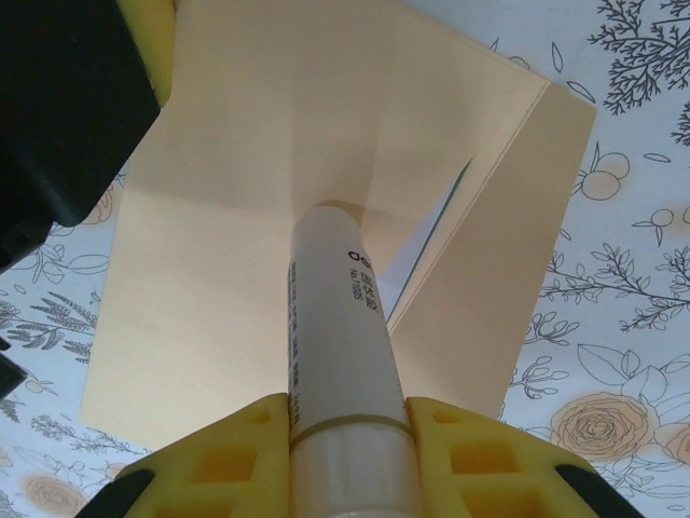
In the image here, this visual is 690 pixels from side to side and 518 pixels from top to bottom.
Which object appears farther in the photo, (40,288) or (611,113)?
(40,288)

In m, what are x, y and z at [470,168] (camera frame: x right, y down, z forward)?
(0.038, -0.028, 0.130)

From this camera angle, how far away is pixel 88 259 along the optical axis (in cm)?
16.5

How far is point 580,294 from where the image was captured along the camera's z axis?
0.144 m

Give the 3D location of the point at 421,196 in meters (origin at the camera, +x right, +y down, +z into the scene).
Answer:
(0.023, -0.020, 0.134)

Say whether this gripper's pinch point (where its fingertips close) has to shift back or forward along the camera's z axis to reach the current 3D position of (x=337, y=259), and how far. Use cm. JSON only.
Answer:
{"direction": "forward", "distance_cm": 2.0}

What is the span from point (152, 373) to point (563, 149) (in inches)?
7.28

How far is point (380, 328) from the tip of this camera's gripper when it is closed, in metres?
0.021

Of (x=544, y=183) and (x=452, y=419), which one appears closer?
(x=452, y=419)

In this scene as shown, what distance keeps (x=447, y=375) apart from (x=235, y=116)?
0.122 meters

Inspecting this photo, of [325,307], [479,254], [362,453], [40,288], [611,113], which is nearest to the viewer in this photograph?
[362,453]

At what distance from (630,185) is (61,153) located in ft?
0.492

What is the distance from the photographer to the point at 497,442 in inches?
2.81

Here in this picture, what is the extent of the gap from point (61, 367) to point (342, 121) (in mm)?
174

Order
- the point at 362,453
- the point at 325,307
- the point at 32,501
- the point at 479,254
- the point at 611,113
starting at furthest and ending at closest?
the point at 32,501 → the point at 479,254 → the point at 611,113 → the point at 325,307 → the point at 362,453

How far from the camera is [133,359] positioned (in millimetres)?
186

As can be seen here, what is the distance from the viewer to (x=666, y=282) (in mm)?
138

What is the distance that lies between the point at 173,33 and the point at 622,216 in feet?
0.473

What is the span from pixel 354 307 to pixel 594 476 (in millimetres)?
55

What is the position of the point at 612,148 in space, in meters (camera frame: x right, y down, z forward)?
(0.078, -0.032, 0.122)

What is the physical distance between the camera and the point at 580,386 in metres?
0.161

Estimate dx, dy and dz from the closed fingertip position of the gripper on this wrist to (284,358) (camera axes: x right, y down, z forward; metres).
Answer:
(-0.027, 0.005, 0.078)

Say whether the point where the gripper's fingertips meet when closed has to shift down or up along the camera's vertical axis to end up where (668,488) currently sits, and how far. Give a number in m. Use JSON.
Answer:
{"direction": "down", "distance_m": 0.063}

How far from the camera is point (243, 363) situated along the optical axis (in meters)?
0.176

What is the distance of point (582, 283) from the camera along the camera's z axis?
14.2cm

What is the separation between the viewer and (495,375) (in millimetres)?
163

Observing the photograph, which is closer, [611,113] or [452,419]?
[452,419]
